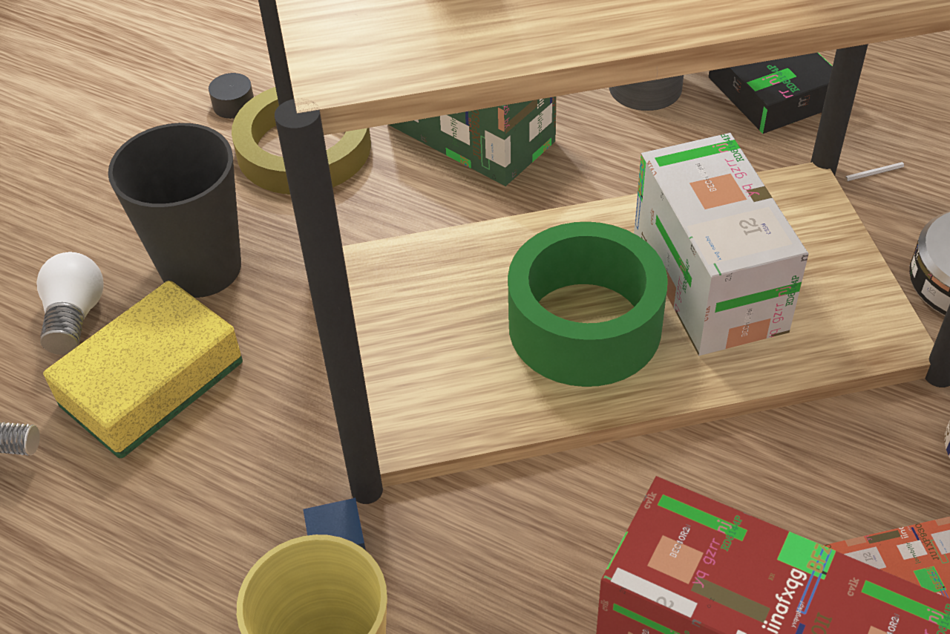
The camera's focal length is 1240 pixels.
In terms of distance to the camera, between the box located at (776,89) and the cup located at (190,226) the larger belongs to the box.
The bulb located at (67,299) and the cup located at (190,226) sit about 103 mm from each other.
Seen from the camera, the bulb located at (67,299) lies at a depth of 844 mm.
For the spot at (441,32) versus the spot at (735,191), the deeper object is the spot at (735,191).
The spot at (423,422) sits 792 mm from the camera.
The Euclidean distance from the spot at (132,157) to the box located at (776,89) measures 489 mm.
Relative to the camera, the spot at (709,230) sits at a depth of 785 mm.
